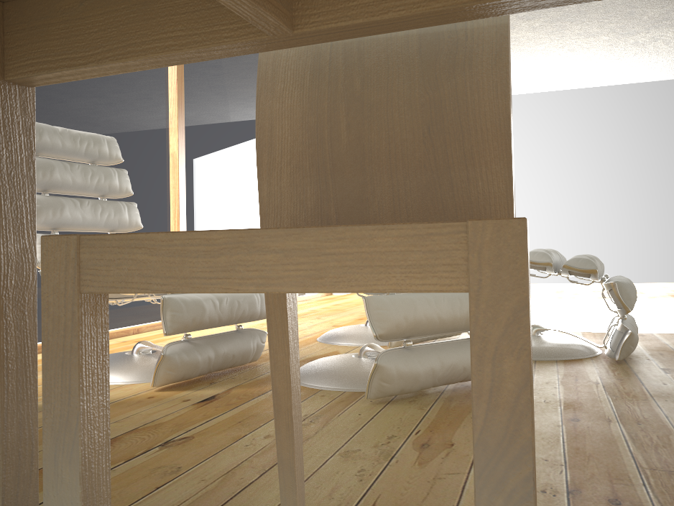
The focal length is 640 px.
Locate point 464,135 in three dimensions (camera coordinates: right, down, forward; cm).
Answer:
(16, -15, 82)

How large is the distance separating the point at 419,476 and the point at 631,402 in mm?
839

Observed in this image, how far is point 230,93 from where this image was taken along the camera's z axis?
187 inches

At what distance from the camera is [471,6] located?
0.54 metres

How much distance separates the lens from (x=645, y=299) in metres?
5.23

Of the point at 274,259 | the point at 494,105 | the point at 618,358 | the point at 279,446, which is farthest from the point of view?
the point at 618,358

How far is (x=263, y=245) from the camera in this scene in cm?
49

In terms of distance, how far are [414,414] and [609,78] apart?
7.06 m

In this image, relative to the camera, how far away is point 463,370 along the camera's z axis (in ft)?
6.31

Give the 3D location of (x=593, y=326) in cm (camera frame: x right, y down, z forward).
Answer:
(139, 40, 345)

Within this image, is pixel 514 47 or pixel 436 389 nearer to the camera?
pixel 436 389

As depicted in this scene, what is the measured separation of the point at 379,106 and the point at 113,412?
1.28 metres

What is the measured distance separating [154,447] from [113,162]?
1.73 m

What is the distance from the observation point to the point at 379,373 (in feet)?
5.73

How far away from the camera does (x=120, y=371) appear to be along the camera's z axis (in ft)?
7.21

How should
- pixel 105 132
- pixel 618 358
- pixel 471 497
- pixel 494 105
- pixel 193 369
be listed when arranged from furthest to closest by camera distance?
pixel 105 132
pixel 618 358
pixel 193 369
pixel 471 497
pixel 494 105

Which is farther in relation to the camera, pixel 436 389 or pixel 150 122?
pixel 150 122

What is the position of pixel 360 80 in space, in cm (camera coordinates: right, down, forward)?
(3, -24, 86)

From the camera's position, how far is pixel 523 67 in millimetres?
6973

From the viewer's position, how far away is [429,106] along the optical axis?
83cm

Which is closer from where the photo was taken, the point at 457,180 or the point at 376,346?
the point at 457,180

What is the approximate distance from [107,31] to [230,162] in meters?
4.10

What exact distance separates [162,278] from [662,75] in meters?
8.26
